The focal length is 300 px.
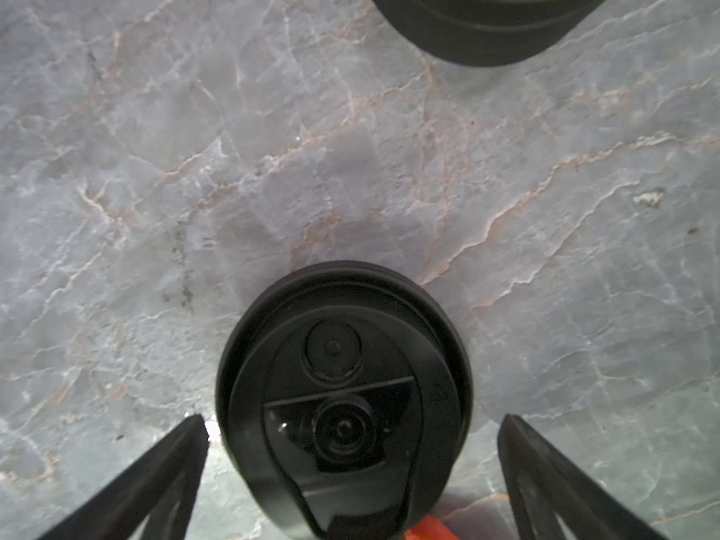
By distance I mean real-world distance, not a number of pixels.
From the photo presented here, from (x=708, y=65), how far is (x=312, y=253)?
14.8 cm

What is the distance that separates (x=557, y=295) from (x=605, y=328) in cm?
2.2

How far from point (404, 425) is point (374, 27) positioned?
0.118 meters

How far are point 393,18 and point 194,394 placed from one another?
138mm

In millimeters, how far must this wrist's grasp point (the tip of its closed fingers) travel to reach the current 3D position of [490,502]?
71

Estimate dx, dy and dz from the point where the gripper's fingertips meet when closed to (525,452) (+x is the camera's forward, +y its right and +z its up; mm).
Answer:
(-13, 47, 2)

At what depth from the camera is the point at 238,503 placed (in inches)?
4.63

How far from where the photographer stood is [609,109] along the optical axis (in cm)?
10.4

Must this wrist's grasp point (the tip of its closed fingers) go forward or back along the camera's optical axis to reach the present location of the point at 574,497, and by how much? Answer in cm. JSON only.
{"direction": "back", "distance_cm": 2.9}

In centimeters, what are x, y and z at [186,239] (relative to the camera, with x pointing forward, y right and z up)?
(10.4, -6.0, 1.0)

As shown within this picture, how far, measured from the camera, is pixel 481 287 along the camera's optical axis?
0.363ft

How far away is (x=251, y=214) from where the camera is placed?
10.4 centimetres

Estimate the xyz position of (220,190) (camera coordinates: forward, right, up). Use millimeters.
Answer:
(102, -48, 26)

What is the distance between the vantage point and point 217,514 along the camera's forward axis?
0.118m

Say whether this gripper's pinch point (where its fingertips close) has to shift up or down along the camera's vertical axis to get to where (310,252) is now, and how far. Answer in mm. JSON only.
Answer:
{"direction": "up", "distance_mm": 53}

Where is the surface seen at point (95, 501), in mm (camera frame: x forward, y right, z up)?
(61, -54, -44)

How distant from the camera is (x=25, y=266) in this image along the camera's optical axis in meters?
0.102

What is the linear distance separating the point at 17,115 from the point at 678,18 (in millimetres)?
222

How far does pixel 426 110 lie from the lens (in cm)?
10.1

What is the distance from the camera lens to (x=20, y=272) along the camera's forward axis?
103 mm

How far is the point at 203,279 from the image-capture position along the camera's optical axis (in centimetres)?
10.6

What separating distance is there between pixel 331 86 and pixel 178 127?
53 millimetres
